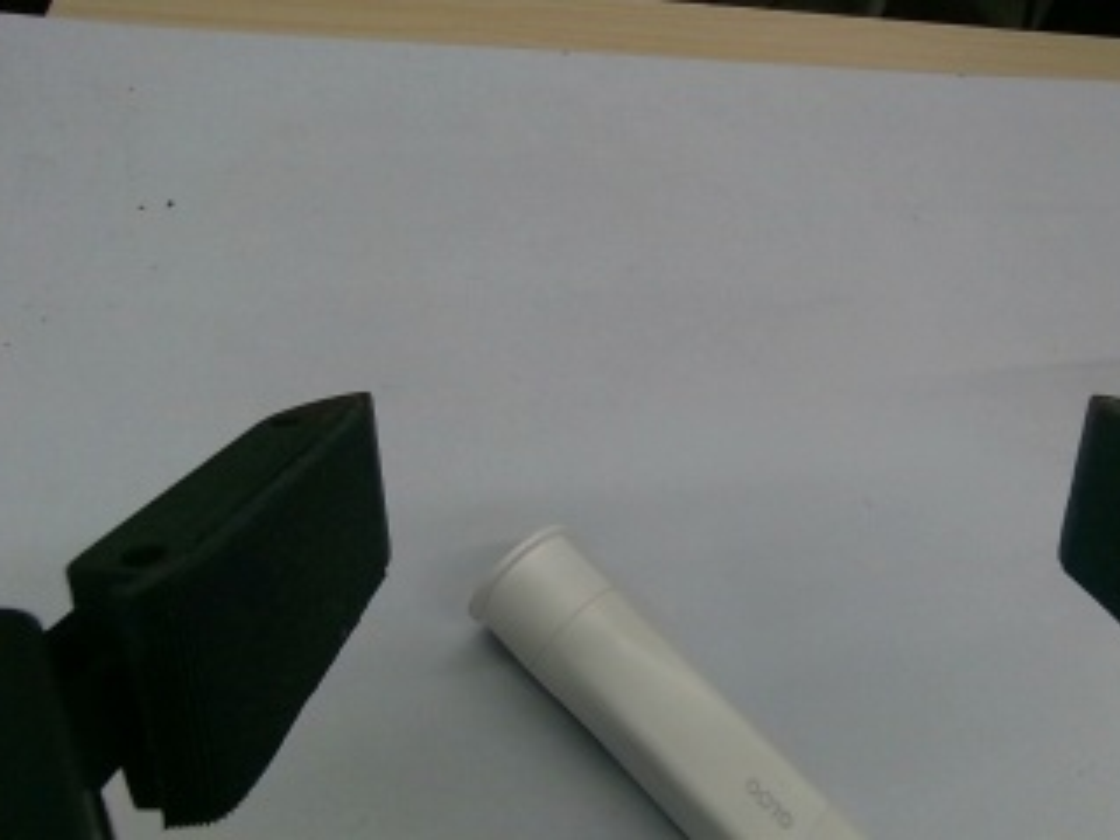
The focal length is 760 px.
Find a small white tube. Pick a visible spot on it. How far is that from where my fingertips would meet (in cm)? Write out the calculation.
Where the fingertips would meet: at (740, 471), depth ≈ 11.4 cm
Small white tube: at (631, 691), depth ≈ 14.7 cm
Forward = object depth − fingertip depth = 14.7 − 11.4 = 3.3 cm
Right of the fingertips ≈ -1.8 cm
Down from the fingertips ≈ 4.5 cm
Straight-line distance = √(forward² + right² + down²) = √(3.3² + (-1.8)² + 4.5²) = 5.9 cm
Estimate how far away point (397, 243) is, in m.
0.237
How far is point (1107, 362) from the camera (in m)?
0.270
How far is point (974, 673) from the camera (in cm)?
18.8
